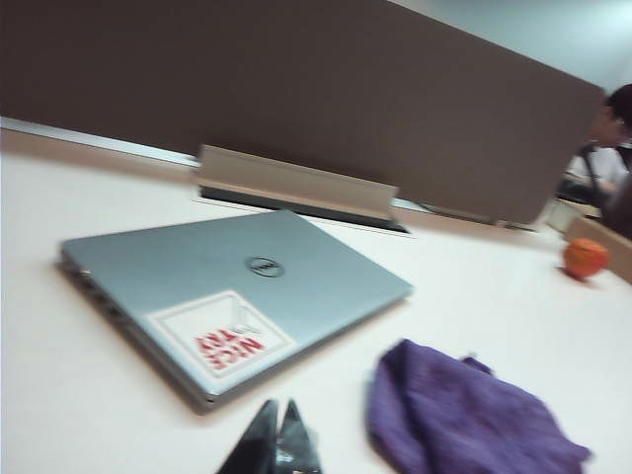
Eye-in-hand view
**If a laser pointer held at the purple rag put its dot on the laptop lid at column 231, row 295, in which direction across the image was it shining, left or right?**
Left.

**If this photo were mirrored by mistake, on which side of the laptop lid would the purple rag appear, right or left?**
Left.

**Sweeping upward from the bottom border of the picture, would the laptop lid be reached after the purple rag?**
Yes.

